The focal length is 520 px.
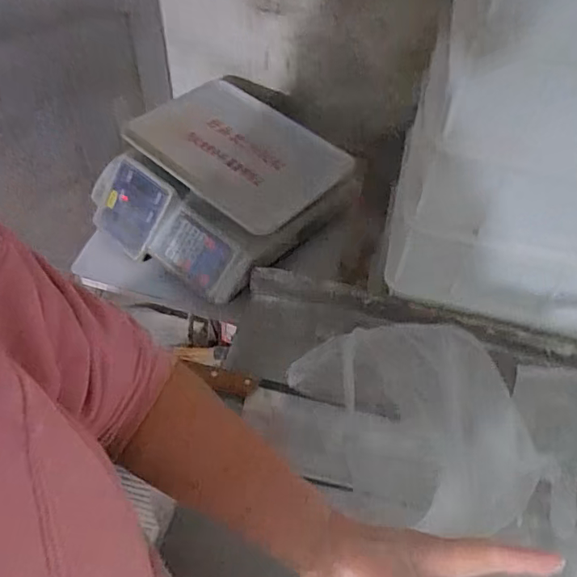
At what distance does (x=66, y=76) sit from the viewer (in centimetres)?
108.7

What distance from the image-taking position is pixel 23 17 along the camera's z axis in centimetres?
98.6

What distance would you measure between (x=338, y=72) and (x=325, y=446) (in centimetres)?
64.8

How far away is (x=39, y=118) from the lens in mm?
1070

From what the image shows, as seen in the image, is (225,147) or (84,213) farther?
(84,213)

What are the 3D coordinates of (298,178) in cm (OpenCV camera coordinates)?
(1.5, -16.9, 80.1)

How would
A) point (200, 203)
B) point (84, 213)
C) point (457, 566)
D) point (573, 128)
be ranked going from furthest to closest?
point (84, 213)
point (200, 203)
point (573, 128)
point (457, 566)

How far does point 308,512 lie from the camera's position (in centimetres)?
35.4

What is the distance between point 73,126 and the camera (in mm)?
1111

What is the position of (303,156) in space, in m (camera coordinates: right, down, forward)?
(0.023, -0.208, 0.825)

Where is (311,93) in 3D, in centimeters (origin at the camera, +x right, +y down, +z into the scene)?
(4.3, -36.3, 97.7)

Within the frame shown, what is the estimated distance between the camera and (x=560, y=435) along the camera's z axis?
672 millimetres

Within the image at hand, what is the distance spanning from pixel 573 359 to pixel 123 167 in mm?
734

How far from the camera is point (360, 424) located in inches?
25.46

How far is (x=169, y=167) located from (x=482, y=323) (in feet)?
1.704

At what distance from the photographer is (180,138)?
850mm

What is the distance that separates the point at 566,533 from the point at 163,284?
635mm

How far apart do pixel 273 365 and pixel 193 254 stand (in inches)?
8.26

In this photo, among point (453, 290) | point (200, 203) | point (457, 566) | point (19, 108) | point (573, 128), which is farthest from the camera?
point (19, 108)

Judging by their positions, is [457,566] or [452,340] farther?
[452,340]

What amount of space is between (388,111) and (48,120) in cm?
69.4

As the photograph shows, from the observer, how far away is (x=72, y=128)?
3.647ft

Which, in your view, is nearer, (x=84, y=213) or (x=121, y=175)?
(x=121, y=175)
